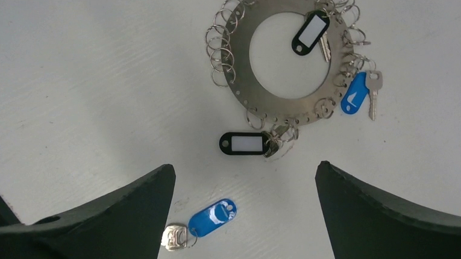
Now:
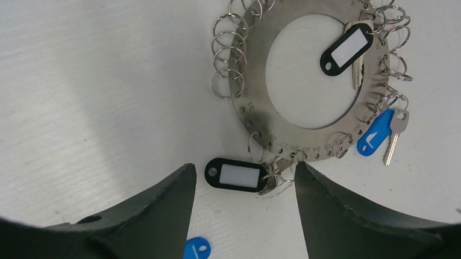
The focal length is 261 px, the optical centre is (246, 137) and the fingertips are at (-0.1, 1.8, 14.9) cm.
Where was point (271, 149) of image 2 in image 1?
[268, 119]
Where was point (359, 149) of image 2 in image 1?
[344, 109]
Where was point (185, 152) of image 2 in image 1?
[202, 130]
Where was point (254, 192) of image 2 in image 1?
[260, 155]
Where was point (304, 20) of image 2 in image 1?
[271, 19]
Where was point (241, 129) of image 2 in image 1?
[240, 107]
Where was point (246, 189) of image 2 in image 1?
[254, 153]
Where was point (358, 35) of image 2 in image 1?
[317, 20]
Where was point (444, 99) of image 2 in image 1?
[411, 55]
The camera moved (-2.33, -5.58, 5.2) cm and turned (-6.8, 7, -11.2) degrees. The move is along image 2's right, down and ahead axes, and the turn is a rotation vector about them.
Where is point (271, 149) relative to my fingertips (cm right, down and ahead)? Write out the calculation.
In image 1: (268, 119)
Lens distortion: small
With the camera's turn undone = (268, 119) rotated by (6.8, -7, 11.2) degrees = (242, 89)
Disparity in y = 89 − 149 = -60 px
Pixels from centre = 89 − 137 = -48 px
Depth = (focal length × move down − pixels from centre × move ahead) ÷ disparity = (261 × (-5.58) − (-48) × 5.2) ÷ (-60) = (-1456.38 − (-249.6)) ÷ (-60) = -1206.78 ÷ (-60) = 20.1 cm
Right of the camera = (x − centre x) × depth ÷ focal length = (271 − 246) × 20.1 ÷ 261 = 1.9 cm
Down from the camera = (y − centre y) × depth ÷ focal length = (149 − 137) × 20.1 ÷ 261 = 0.9 cm
From the fingertips = (right, down, depth) − fingertips = (1.9, 0.9, 20.1) − (-0.1, 1.8, 14.9) = (2.0, -0.9, 5.2) cm
Is that point where the fingertips would close? no
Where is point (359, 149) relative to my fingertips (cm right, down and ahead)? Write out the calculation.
In image 1: (344, 109)
Lens distortion: small
With the camera's turn undone = (344, 109) rotated by (6.8, -7, 11.2) degrees = (317, 95)
Disparity in y = 95 − 149 = -54 px
Pixels from centre = 95 − 137 = -42 px
Depth = (focal length × move down − pixels from centre × move ahead) ÷ disparity = (261 × (-5.58) − (-42) × 5.2) ÷ (-54) = (-1456.38 − (-218.4)) ÷ (-54) = -1237.98 ÷ (-54) = 22.9 cm
Right of the camera = (x − centre x) × depth ÷ focal length = (359 − 246) × 22.9 ÷ 261 = 9.9 cm
Down from the camera = (y − centre y) × depth ÷ focal length = (149 − 137) × 22.9 ÷ 261 = 1.1 cm
From the fingertips = (right, down, depth) − fingertips = (9.9, 1.1, 22.9) − (-0.1, 1.8, 14.9) = (10.0, -0.7, 8.0) cm
Is that point where the fingertips would close? no
